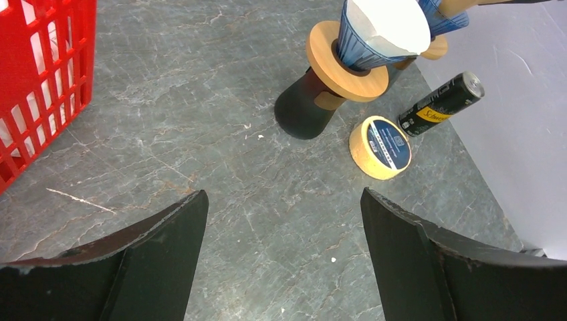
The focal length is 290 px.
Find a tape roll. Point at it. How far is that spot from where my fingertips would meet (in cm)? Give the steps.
Where the fingertips would meet: at (284, 197), depth ≈ 14.9 cm
Tape roll: at (380, 150), depth ≈ 47.2 cm
Ahead = object depth − fingertip depth = 47.2 − 14.9 = 32.3 cm
Right of the fingertips ≈ 15.3 cm
Down from the fingertips ≈ -3.5 cm
Straight-line distance = √(ahead² + right² + down²) = √(32.3² + 15.3² + (-3.5)²) = 35.9 cm
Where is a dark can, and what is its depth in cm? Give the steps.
Pixel: (461, 91)
Opposite edges: (433, 91), (448, 118)
Span in pixels = √((448 − 433)² + (118 − 91)²) = 31 px
Actual span ≈ 5.5 cm
Depth = focal length × actual span ÷ span in pixels = 290 × 5.5 ÷ 31 = 51.5 cm
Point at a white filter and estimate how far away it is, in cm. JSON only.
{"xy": [388, 21], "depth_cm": 28.4}
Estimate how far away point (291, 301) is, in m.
0.350
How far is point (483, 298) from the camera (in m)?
0.058
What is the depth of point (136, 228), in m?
0.094
